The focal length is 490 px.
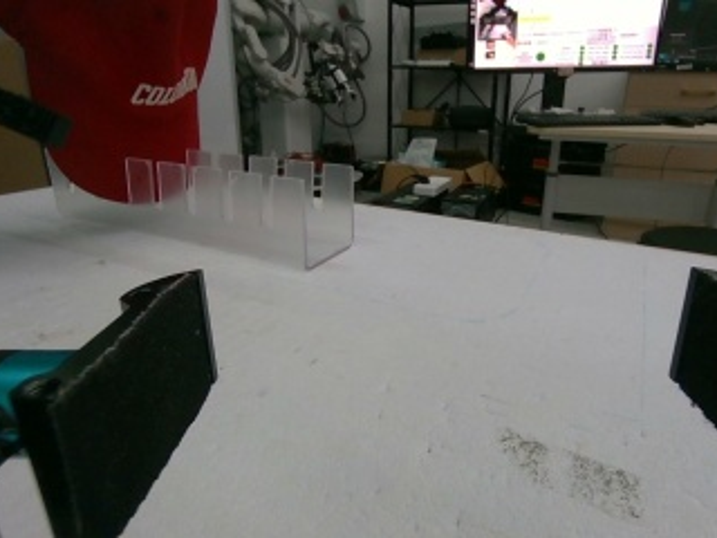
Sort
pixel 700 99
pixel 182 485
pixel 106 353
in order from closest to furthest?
pixel 106 353 < pixel 182 485 < pixel 700 99

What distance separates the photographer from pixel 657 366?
0.766 ft

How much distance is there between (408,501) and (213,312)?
0.176m

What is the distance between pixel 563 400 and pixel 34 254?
399 millimetres

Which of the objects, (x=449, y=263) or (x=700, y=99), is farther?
(x=700, y=99)

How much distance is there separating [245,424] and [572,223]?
2912mm

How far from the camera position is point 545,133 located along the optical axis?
53.82 inches

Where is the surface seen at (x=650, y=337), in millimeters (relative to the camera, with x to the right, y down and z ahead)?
(164, 38, 261)

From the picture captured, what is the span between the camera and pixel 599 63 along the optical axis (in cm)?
160.6

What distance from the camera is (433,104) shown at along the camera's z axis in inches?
139.86

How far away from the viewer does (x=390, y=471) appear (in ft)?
0.583

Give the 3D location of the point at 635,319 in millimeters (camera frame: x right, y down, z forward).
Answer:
(165, 30, 279)

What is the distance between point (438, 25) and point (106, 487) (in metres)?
3.782

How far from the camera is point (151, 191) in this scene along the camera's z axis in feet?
1.370

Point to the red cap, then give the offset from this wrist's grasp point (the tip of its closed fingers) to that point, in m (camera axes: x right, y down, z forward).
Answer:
[110,90], offset (-0.214, -0.149, 0.290)

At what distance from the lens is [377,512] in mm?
162

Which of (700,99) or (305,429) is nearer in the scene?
(305,429)

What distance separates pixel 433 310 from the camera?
29.7 cm
